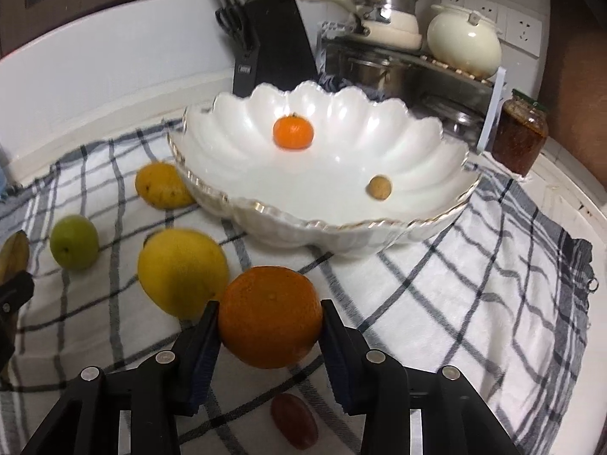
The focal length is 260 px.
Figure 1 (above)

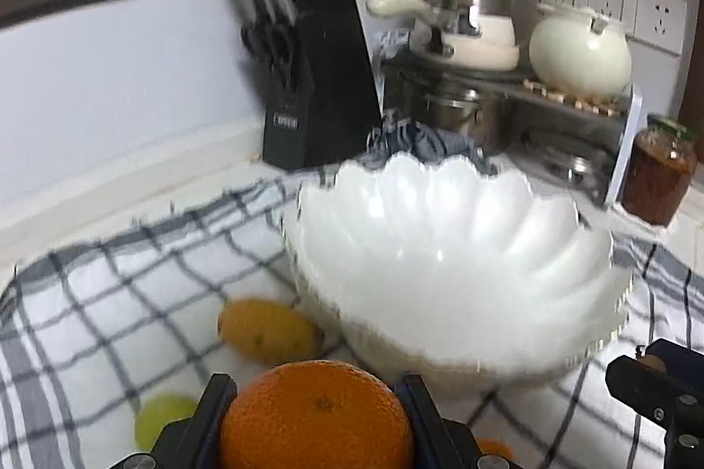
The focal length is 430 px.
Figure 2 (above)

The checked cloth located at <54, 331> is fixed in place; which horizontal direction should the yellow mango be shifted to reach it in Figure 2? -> Left.
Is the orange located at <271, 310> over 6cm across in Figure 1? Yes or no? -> No.
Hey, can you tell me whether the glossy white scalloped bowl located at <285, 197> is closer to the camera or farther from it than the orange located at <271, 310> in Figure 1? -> Farther.
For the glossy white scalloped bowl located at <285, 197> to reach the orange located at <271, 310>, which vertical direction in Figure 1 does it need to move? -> Down.
